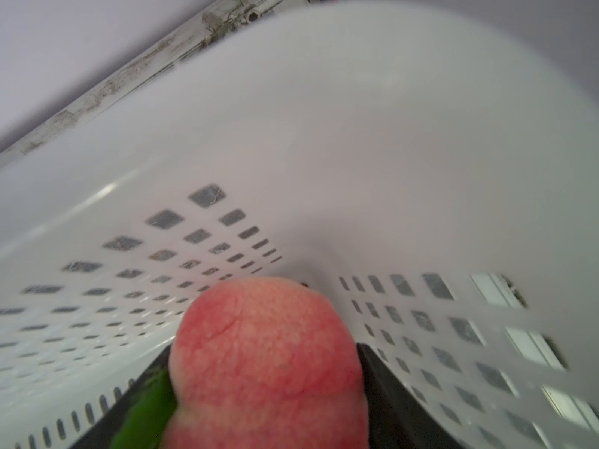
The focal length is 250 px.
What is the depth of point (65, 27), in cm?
13.5
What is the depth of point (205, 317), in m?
0.074
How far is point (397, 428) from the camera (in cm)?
6.2
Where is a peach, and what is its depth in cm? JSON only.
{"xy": [266, 371], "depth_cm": 6.6}
